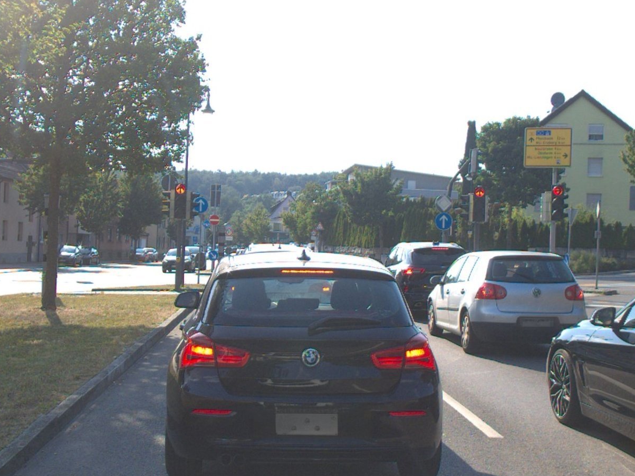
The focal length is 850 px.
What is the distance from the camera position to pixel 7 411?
686 cm

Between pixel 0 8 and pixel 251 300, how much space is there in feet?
10.7

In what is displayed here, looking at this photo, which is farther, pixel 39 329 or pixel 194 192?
pixel 194 192

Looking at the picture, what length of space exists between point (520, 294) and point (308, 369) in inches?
311

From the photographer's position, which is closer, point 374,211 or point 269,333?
point 269,333

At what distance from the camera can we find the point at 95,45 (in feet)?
58.8

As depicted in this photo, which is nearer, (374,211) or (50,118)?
(50,118)

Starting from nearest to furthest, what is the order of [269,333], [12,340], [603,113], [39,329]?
1. [269,333]
2. [12,340]
3. [39,329]
4. [603,113]

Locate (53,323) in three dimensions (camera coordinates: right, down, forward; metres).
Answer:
(-4.59, 1.42, 14.58)

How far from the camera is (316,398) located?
15.7ft

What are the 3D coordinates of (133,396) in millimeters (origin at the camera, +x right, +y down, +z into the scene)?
(-1852, 1522, 8501)

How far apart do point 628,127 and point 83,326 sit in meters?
63.3

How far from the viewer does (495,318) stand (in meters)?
12.1

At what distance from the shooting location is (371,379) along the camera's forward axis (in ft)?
16.0

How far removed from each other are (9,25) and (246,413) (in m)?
3.44

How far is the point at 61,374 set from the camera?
8.90 metres

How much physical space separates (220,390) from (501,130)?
5262 cm

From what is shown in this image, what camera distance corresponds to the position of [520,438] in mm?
6943

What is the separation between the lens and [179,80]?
653 inches

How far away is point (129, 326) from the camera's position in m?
14.5

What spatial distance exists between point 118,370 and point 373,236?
2261 inches

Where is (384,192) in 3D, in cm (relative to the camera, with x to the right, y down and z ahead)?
(475, -313, 6107)

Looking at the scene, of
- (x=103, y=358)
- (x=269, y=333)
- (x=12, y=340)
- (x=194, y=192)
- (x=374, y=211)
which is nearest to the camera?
(x=269, y=333)
